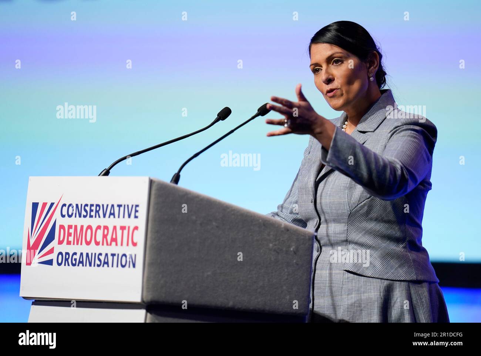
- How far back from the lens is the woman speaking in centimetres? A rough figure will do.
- 212 centimeters
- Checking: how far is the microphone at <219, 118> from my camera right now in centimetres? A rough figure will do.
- 230 centimeters
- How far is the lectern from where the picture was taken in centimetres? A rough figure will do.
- 173 centimeters
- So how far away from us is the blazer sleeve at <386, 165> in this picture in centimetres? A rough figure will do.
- 197 centimeters
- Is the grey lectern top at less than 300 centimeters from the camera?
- yes
